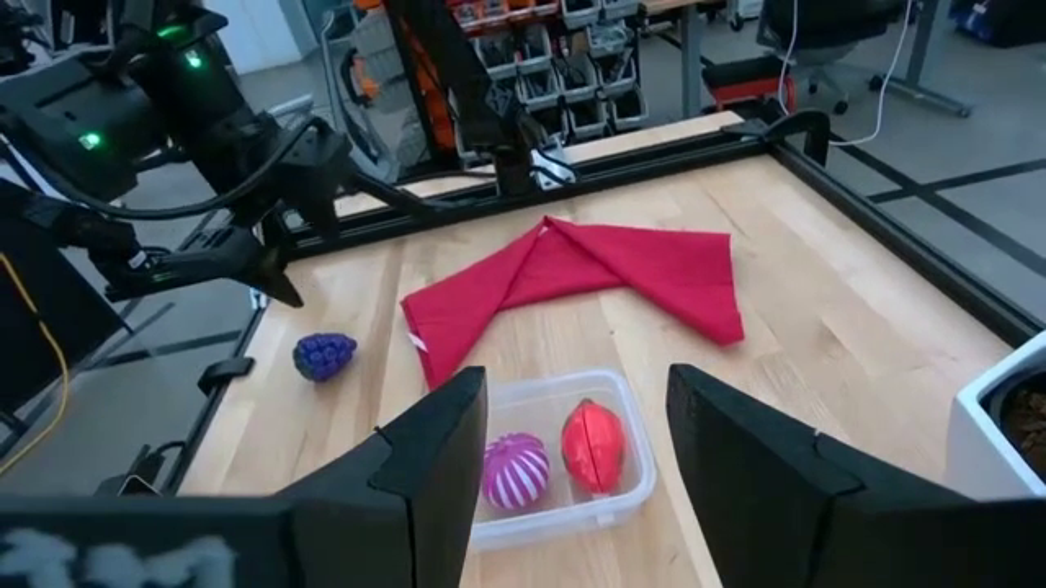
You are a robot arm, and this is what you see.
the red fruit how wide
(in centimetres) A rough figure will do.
4
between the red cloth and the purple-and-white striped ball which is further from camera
red cloth
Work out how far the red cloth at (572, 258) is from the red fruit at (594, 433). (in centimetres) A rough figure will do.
29
